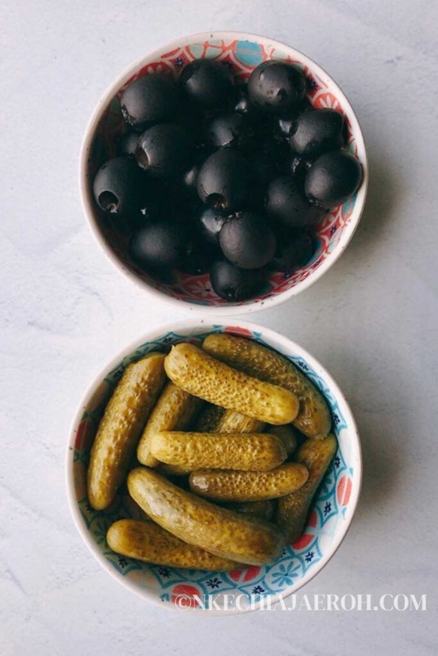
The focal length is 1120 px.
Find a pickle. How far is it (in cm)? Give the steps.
Location: (204, 521)
Endpoints: (127, 484), (278, 556)
Span in pixels = sqrt((278 - 127)**2 + (556 - 484)**2) = 167 px
Actual span ~ 6.4 cm
Depth = focal length * actual span / span in pixels = 1120 * 6.4 / 167 = 42.9 cm
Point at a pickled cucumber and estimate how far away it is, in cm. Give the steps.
Location: (122, 428)
Endpoints: (92, 507), (154, 353)
Span in pixels = sqrt((154 - 92)**2 + (507 - 353)**2) = 166 px
Actual span ~ 6.5 cm
Depth = focal length * actual span / span in pixels = 1120 * 6.5 / 166 = 43.9 cm
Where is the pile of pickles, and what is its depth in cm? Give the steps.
Location: (211, 455)
Endpoints: (107, 540), (304, 377)
Span in pixels = sqrt((304 - 107)**2 + (540 - 377)**2) = 256 px
Actual span ~ 10.1 cm
Depth = focal length * actual span / span in pixels = 1120 * 10.1 / 256 = 44.2 cm
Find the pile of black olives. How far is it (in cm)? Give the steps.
Location: (225, 173)
Endpoints: (95, 195), (351, 155)
Span in pixels = sqrt((351 - 95)**2 + (195 - 155)**2) = 259 px
Actual span ~ 10.0 cm
Depth = focal length * actual span / span in pixels = 1120 * 10.0 / 259 = 43.2 cm
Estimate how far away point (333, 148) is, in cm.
42.6
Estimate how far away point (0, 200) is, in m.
0.483
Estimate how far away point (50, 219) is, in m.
0.481
